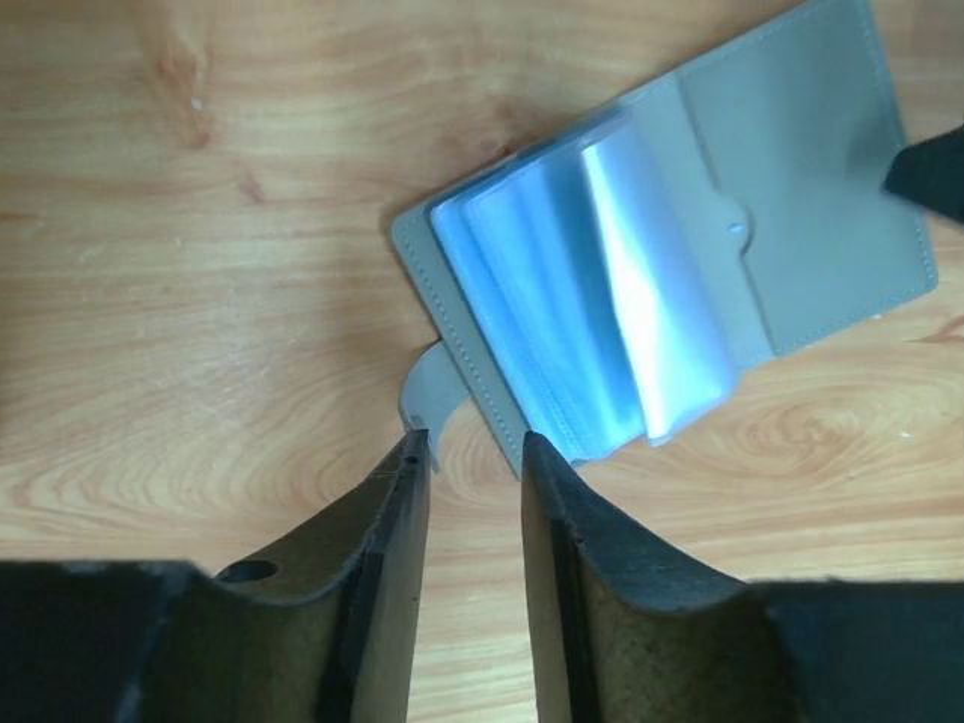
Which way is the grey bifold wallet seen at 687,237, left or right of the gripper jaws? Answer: right
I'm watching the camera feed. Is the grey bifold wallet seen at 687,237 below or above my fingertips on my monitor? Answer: above
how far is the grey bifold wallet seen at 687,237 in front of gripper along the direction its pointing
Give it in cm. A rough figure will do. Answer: 8
